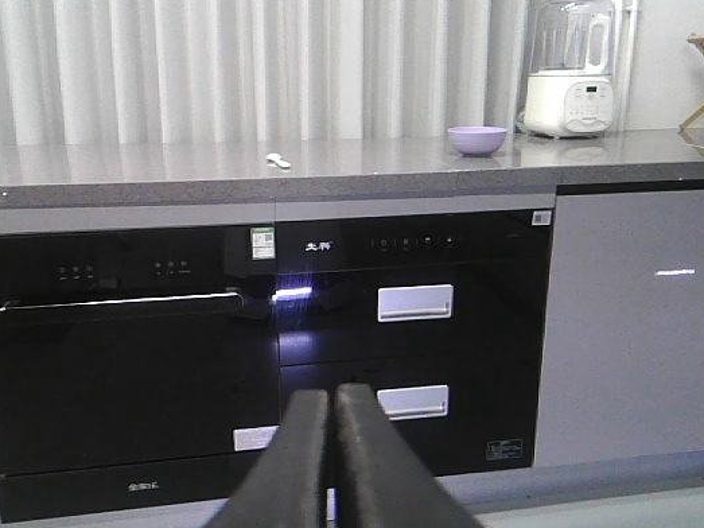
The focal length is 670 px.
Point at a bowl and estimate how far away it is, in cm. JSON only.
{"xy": [477, 138], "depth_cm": 145.4}
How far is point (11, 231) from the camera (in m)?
1.22
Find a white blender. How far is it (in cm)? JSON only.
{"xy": [568, 70], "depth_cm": 177.3}
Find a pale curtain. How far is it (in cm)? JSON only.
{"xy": [179, 51], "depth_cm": 179.9}
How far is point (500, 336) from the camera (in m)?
1.45
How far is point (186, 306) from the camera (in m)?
1.29
